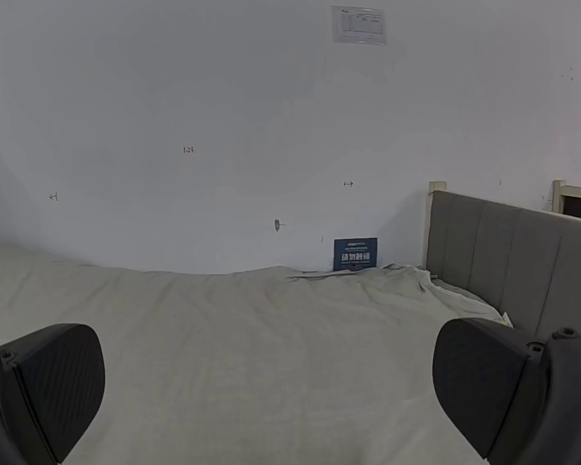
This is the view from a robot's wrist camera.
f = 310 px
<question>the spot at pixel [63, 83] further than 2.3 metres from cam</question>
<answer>No</answer>
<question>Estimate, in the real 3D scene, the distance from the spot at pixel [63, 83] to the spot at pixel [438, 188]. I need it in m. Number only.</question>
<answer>1.617</answer>
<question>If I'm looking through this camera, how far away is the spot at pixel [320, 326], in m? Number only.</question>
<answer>0.780</answer>
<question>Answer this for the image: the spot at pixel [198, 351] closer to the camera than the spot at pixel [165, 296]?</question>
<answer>Yes</answer>
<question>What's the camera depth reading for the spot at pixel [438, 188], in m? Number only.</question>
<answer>1.118</answer>
